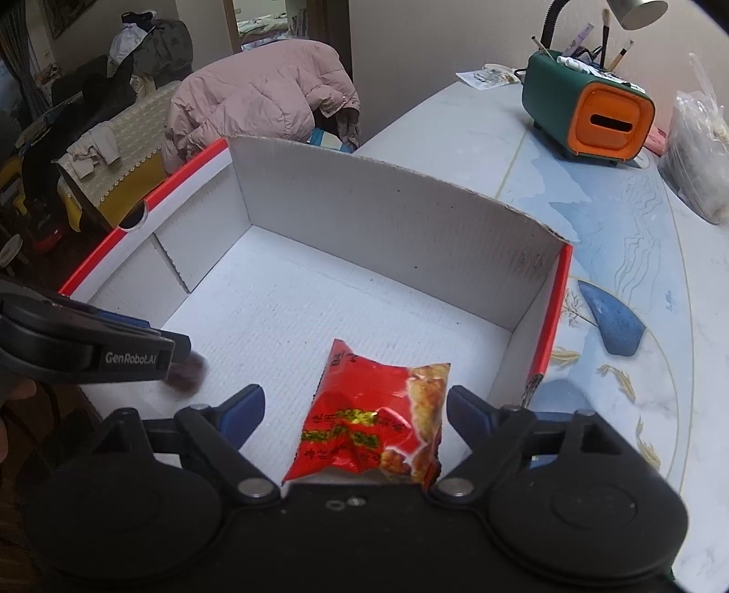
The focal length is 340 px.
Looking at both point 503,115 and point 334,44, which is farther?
point 334,44

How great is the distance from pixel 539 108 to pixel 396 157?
25.6 centimetres

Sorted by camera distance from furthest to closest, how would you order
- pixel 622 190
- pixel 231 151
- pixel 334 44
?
pixel 334 44 > pixel 622 190 > pixel 231 151

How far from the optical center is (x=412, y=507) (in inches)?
2.05

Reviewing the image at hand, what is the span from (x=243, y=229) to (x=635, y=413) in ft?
1.331

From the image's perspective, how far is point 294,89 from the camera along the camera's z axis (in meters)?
0.723

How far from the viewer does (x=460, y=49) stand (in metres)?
0.728

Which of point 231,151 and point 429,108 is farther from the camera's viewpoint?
point 429,108

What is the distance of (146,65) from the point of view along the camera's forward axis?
1.046 m

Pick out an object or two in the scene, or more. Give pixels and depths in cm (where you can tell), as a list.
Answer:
- pale patterned counter (638, 256): 29.8 cm
- red chip bag (378, 419)

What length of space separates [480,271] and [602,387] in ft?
0.488

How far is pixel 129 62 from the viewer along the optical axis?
3.380 ft

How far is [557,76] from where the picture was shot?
1.061ft

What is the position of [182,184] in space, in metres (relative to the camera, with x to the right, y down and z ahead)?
(-0.136, -0.097, 0.225)

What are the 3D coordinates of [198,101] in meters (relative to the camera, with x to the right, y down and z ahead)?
(-0.417, -0.547, 0.697)

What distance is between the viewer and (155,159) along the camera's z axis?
1.304 meters

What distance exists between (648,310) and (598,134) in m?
0.280

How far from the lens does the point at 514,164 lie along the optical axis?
0.386 metres
